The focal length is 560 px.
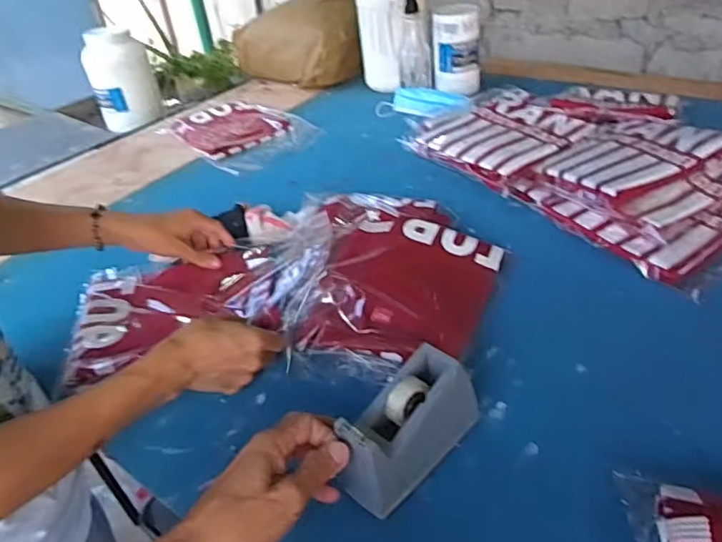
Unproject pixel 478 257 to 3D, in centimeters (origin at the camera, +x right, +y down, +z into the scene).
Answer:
(15.1, -1.8, 72.5)

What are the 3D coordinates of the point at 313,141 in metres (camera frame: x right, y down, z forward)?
(-0.094, -0.257, 1.113)

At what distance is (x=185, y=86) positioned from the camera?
1539 mm

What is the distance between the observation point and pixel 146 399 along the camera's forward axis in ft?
1.665

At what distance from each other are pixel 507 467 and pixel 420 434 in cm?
9.6

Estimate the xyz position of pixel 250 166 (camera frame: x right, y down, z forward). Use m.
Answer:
(-0.208, -0.197, 1.060)

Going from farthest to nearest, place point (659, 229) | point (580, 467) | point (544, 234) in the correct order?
point (544, 234) > point (659, 229) > point (580, 467)

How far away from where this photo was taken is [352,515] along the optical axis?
480mm

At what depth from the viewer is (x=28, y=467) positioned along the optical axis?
1.391 ft

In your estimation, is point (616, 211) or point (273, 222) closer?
point (616, 211)

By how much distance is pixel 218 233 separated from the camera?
787 millimetres

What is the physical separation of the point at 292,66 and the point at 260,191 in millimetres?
540

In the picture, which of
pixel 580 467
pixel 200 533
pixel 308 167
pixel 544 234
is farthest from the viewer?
pixel 308 167

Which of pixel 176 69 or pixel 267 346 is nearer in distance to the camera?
pixel 267 346

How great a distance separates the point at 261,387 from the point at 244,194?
0.468 meters

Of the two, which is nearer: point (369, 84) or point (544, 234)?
point (544, 234)

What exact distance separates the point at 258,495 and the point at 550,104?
857mm

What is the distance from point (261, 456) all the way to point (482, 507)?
20.4cm

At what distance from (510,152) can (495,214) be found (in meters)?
0.104

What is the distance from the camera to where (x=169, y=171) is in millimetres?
1098

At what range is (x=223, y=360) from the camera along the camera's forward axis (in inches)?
21.79

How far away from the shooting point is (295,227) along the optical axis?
797mm

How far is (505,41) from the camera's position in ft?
5.138
